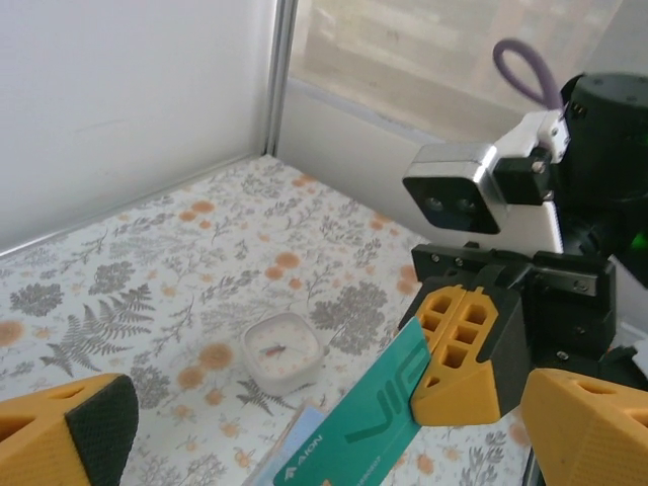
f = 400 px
width of the white clock at [281, 346]	9.1 centimeters
depth order the white clock at [281, 346] vs the teal credit card at [356, 446] - farther	The white clock
true distance the teal credit card at [356, 446] to the white clock at [281, 346]	34.3 centimeters
